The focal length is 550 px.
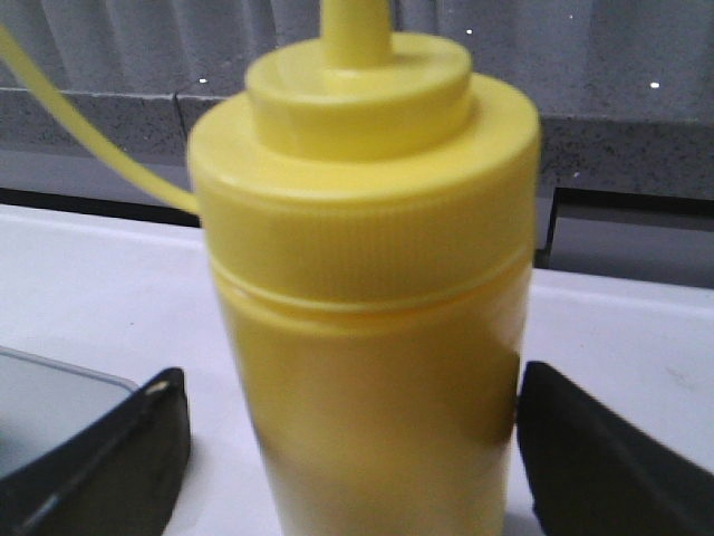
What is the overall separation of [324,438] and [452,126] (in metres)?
0.06

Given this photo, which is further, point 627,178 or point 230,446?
point 627,178

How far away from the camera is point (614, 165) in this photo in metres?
0.27

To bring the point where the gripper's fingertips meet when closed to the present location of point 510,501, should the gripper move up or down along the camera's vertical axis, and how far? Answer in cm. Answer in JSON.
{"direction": "down", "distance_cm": 6.1}

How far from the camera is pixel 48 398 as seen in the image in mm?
218

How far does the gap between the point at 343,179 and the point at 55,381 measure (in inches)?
7.92

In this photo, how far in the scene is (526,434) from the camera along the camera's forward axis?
109mm

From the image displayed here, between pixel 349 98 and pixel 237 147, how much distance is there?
0.02m

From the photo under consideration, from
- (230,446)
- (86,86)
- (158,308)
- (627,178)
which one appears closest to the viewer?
(230,446)

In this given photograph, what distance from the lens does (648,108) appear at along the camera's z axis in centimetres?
26.9

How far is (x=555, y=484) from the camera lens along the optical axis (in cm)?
9.7

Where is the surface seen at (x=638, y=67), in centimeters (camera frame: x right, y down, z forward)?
(16.5, -10.9, 32.1)

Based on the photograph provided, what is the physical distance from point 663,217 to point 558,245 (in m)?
0.06

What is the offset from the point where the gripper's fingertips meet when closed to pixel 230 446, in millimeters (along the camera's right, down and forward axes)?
(-56, 50, 121)

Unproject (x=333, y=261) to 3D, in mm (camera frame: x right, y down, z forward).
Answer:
(-3, 1, 77)

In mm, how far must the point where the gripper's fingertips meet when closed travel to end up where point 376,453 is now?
19

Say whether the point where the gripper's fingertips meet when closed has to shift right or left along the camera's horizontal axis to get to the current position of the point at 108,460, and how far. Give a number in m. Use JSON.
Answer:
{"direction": "left", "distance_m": 0.038}

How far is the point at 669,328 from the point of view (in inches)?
10.86

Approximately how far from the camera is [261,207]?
77mm

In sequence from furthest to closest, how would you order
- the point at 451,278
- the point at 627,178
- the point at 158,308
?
1. the point at 158,308
2. the point at 627,178
3. the point at 451,278

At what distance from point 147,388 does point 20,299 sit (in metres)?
0.29

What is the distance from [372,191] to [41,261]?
1.198ft

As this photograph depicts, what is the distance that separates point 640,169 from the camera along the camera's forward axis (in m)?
0.27

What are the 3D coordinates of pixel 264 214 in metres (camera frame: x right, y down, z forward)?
(-0.012, -0.006, 0.077)

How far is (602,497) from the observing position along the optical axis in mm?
81

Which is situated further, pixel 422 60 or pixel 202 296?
pixel 202 296

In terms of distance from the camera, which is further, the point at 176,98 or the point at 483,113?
the point at 176,98
